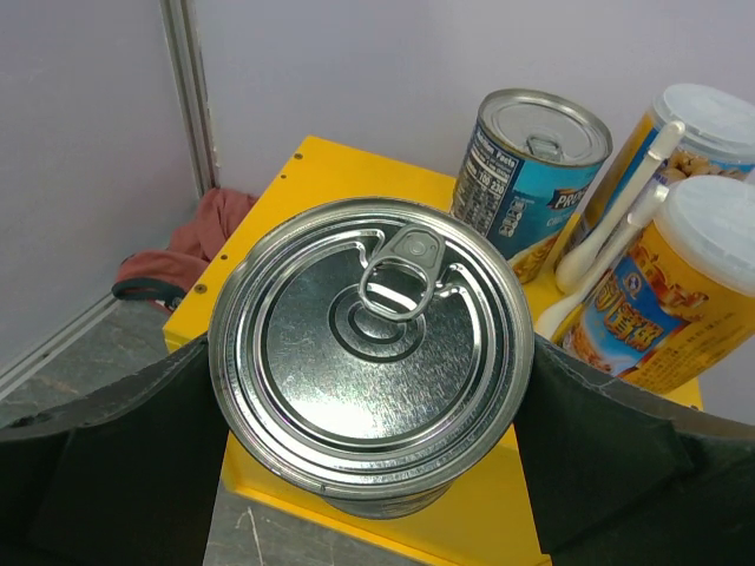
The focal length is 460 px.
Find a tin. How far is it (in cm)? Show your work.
Pixel: (373, 335)
Edge pixels: (233, 275), (508, 425)
Size in pixels = √((508 - 233)² + (425 - 275)²) = 313 px
True size ≈ 8.1 cm
Distance from the camera = focal length × true size / size in pixels = 460 × 8.1 / 313 = 11.9 cm
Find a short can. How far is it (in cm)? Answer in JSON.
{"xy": [673, 309], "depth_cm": 20.0}
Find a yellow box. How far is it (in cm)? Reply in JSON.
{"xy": [480, 524], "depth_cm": 39.5}
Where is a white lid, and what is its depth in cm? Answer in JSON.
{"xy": [706, 218], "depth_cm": 18.8}
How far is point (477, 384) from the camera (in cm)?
11.4
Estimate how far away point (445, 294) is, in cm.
12.6
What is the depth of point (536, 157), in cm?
26.1
